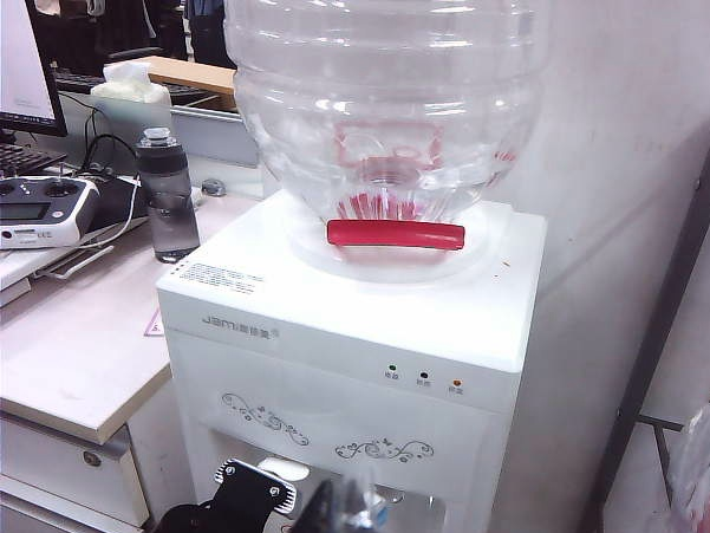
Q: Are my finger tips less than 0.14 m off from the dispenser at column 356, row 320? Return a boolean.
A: false
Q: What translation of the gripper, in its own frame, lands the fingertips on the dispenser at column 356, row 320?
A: left by 0.018 m; down by 0.153 m; forward by 0.264 m
